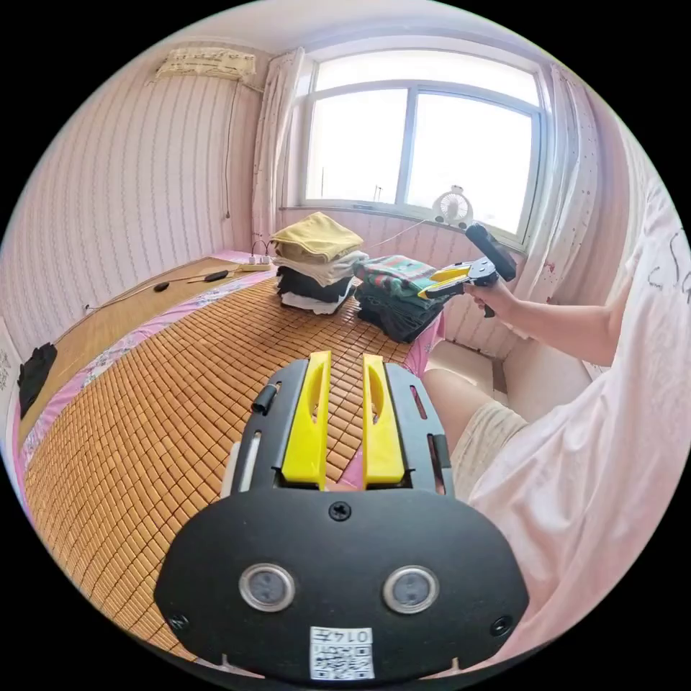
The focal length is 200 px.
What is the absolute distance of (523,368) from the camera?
3.851ft

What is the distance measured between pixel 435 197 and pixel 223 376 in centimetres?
181.7

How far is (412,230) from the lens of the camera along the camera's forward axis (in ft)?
4.515

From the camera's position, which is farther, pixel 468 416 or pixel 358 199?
pixel 358 199

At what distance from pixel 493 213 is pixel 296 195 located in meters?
1.826

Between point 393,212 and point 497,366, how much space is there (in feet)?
5.346

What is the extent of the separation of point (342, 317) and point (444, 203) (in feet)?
4.146

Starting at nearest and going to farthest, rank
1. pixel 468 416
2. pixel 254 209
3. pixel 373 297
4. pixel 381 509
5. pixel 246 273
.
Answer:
pixel 381 509
pixel 468 416
pixel 373 297
pixel 246 273
pixel 254 209

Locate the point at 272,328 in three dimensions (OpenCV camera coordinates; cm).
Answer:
(-27.6, -8.2, 69.4)

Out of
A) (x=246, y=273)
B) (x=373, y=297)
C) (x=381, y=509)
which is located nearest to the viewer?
(x=381, y=509)

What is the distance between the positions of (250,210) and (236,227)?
9.64 inches

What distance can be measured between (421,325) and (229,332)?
664 millimetres

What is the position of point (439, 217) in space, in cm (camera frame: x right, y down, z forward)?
(67.1, -99.8, 123.3)

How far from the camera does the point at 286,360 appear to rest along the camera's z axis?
566mm

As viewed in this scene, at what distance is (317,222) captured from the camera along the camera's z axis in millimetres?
719

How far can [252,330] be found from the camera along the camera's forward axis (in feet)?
2.229

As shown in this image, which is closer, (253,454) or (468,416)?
(253,454)

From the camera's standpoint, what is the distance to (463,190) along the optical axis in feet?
3.644

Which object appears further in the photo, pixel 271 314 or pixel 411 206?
pixel 411 206

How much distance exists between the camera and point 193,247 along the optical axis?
141.0 centimetres

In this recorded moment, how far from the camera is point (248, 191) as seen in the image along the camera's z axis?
1.553 m

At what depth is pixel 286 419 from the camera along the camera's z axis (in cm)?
7.6

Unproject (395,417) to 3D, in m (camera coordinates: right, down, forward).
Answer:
(0.019, 0.027, 0.080)
